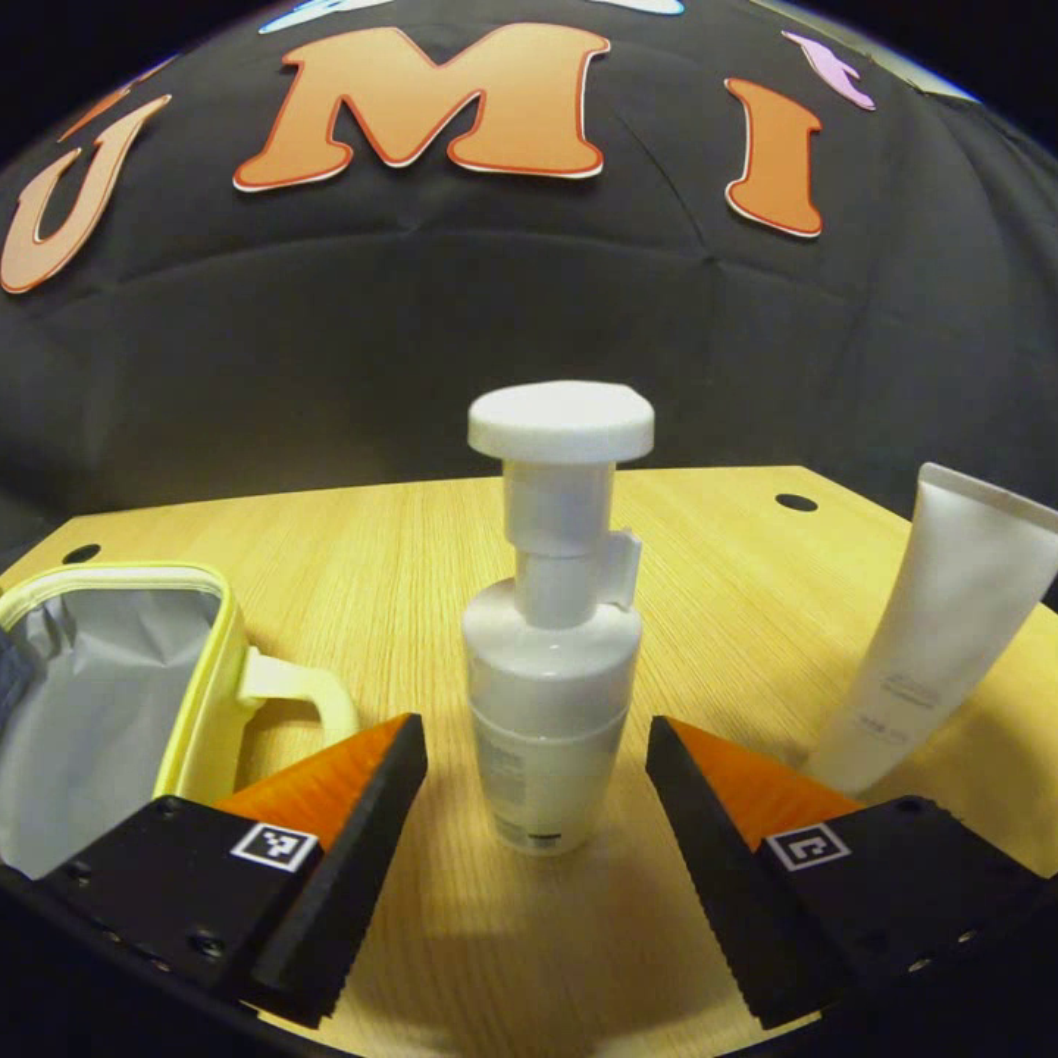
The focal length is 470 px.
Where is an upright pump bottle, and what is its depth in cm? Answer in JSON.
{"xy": [553, 647], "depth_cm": 10.1}
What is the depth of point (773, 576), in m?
0.335
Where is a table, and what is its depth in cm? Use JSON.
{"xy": [744, 588], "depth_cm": 32.3}
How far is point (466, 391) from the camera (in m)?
0.467
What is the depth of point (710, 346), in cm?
47.9
